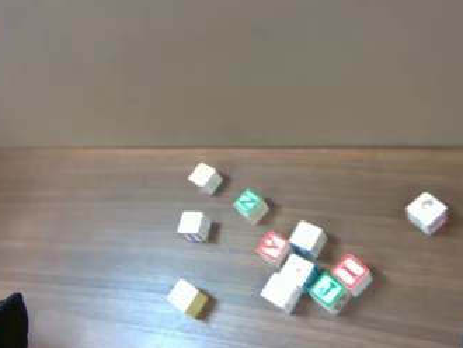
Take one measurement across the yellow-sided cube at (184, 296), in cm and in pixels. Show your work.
True size ~ 4.3 cm
Endpoints: (172, 289), (202, 308)
Apparent size = sqrt((202 - 172)**2 + (308 - 289)**2) = 36 px
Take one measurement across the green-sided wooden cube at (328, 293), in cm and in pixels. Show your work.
True size ~ 3.9 cm
Endpoints: (317, 281), (342, 307)
Apparent size = sqrt((342 - 317)**2 + (307 - 281)**2) = 36 px
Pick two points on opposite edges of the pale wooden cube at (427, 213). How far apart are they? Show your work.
True size ~ 3.7 cm
Endpoints: (414, 202), (441, 224)
Apparent size = sqrt((441 - 414)**2 + (224 - 202)**2) = 35 px
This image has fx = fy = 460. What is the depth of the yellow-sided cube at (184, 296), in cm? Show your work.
Distance from the camera = focal length * true size / apparent size = 460 * 4.3 / 36 = 54.9 cm
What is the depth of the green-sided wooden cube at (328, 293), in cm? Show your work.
Distance from the camera = focal length * true size / apparent size = 460 * 3.9 / 36 = 49.8 cm
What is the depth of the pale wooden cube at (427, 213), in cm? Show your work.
Distance from the camera = focal length * true size / apparent size = 460 * 3.7 / 35 = 48.6 cm
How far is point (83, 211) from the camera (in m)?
0.738
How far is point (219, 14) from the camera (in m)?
0.482
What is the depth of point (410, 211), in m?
0.509
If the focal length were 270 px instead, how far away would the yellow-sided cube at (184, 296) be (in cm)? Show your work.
Distance from the camera = focal length * true size / apparent size = 270 * 4.3 / 36 = 32.2 cm
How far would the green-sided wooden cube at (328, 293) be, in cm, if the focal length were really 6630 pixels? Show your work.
Distance from the camera = focal length * true size / apparent size = 6630 * 3.9 / 36 = 718.2 cm
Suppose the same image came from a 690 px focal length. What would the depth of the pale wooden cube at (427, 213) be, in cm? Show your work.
Distance from the camera = focal length * true size / apparent size = 690 * 3.7 / 35 = 72.9 cm
